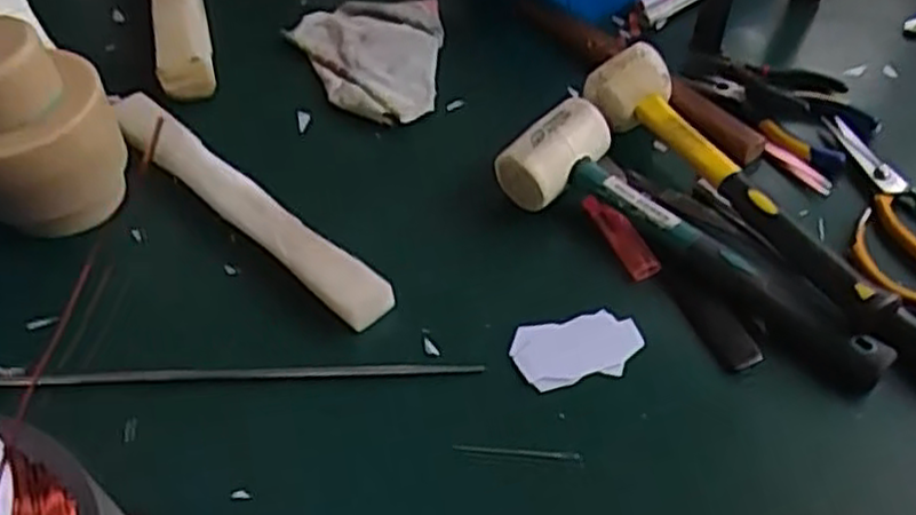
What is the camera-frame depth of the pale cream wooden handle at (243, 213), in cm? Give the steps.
Edge pixels: (117, 97), (384, 317)
Real span parallel to the image plane: about 24.0 cm
Span in the image = sqrt((384 - 117)^2 + (317 - 97)^2) = 346 px
Focal length: about 850 px
Distance = focal length * real span / span in the image = 850 * 24.0 / 346 = 59.0 cm
